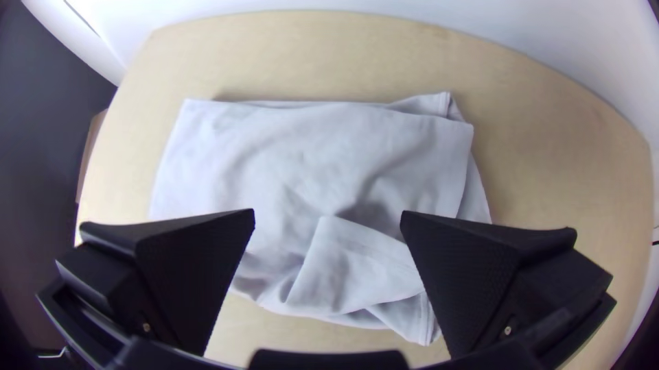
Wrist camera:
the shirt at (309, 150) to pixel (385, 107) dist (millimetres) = 81
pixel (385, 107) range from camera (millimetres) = 201
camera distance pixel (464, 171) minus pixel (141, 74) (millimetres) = -171
